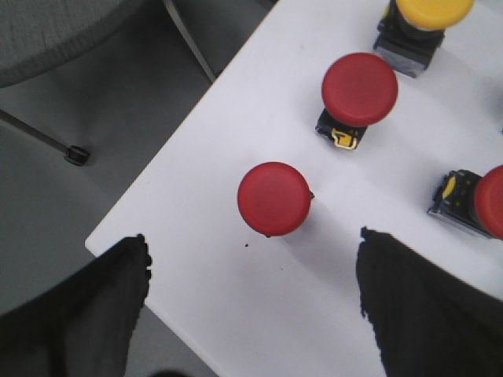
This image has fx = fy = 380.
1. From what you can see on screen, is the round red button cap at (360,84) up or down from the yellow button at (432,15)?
down
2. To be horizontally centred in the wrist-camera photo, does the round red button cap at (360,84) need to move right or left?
left
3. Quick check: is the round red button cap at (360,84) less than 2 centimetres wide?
no
